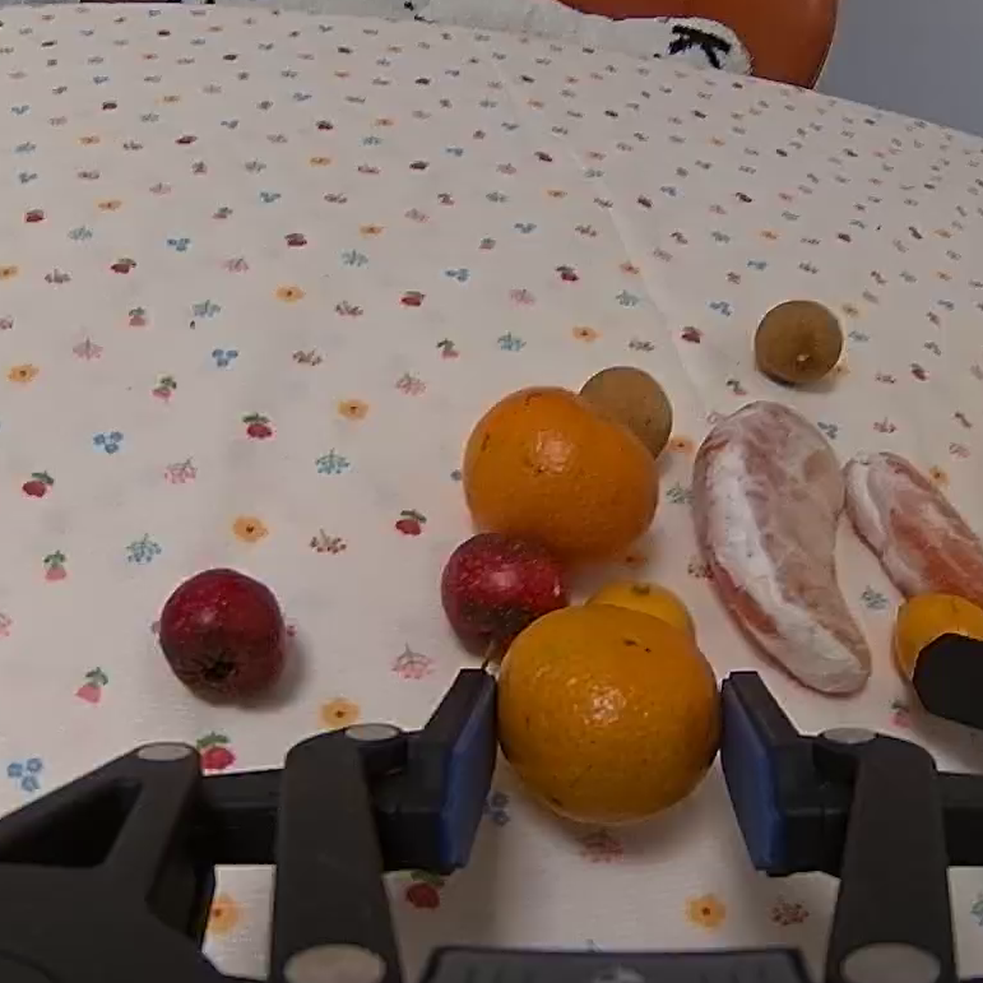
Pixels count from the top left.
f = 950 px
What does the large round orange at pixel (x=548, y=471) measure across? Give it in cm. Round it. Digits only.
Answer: 4
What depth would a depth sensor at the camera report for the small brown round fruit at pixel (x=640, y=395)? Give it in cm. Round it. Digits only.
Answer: 24
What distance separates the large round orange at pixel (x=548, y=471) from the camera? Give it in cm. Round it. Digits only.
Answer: 20
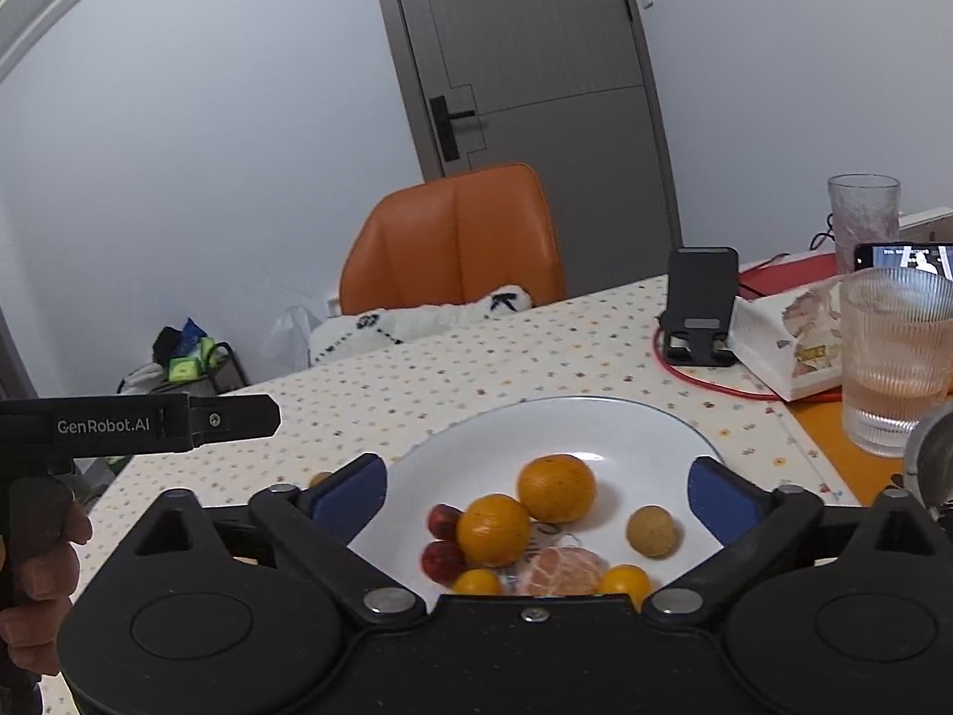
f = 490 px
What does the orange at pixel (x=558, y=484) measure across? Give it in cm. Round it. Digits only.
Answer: 4
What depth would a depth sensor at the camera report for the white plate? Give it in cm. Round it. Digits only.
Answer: 28
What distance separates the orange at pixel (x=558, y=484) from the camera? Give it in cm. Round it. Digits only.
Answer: 25
